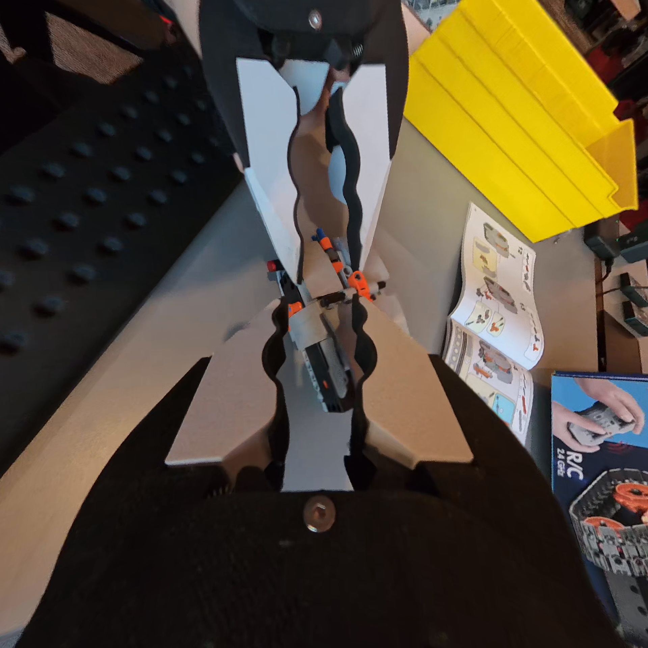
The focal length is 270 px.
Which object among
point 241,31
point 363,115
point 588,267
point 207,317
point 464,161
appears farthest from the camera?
point 588,267

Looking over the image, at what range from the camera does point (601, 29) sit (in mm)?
3579

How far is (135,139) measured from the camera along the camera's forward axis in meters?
0.179

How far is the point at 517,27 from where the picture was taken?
369mm

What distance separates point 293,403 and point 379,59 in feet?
0.667

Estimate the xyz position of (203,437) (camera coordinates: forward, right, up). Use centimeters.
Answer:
(6.8, -3.0, -2.8)

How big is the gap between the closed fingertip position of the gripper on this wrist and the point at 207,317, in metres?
0.087

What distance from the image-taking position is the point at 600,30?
361.0cm

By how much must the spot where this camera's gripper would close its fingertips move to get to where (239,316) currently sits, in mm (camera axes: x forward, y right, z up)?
(44, -60, -8)

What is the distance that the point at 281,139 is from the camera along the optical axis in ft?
0.426

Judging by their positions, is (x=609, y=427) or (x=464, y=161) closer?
(x=609, y=427)

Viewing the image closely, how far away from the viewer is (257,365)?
3.55 inches

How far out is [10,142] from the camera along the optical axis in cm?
17.7

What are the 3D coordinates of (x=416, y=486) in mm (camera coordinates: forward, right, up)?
(65, 22, -39)

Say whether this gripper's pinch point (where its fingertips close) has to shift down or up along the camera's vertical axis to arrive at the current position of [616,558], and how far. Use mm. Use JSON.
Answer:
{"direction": "down", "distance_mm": 191}

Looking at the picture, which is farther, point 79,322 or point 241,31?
point 79,322

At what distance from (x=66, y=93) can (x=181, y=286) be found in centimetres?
29.5

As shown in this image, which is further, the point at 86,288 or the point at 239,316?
the point at 239,316

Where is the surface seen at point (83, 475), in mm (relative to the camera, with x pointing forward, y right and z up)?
(143, -126, -79)

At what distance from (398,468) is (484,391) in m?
0.249

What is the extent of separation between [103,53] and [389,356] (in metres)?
1.491

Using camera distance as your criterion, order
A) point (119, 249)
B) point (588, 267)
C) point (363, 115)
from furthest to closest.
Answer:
point (588, 267)
point (119, 249)
point (363, 115)

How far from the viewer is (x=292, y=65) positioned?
146 mm

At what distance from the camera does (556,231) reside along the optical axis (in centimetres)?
36.2

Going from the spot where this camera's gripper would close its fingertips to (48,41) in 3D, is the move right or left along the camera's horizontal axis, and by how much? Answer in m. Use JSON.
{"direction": "left", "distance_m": 0.355}

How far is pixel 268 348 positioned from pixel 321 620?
2.81 inches

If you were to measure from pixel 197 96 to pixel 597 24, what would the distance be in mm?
6355
